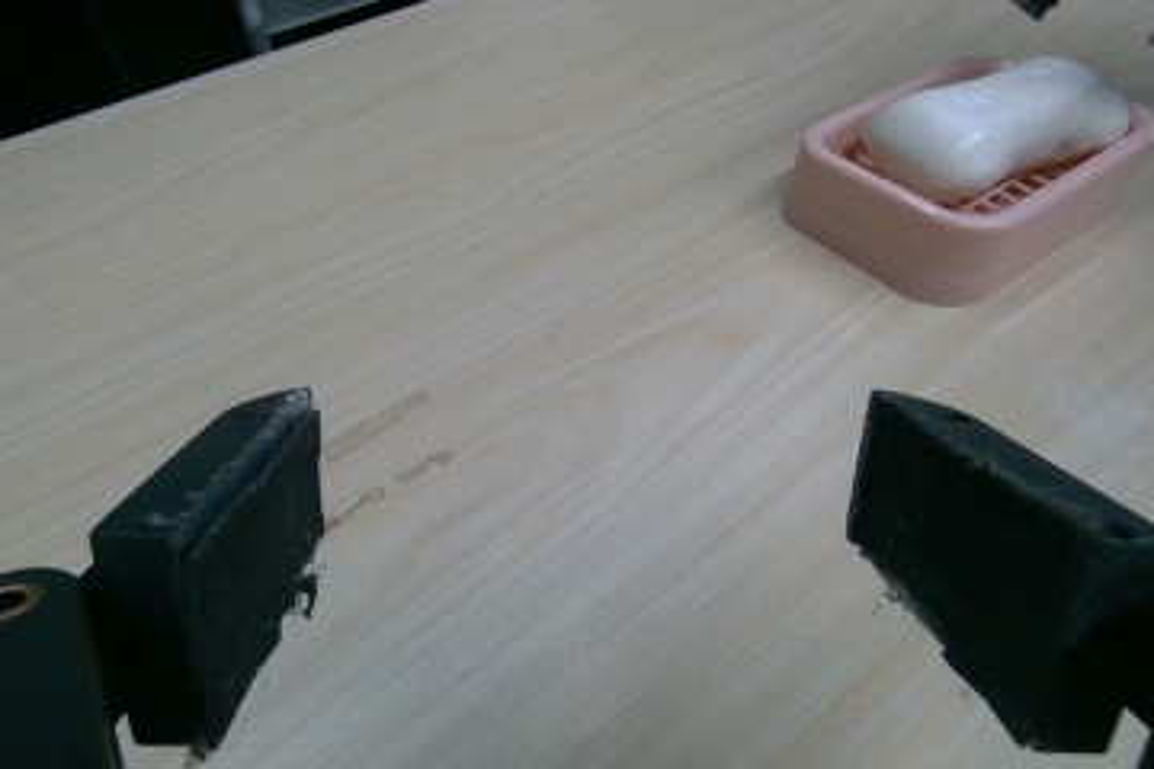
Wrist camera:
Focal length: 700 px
| est. length of the soap at pixel (992, 123) | 9 cm. |
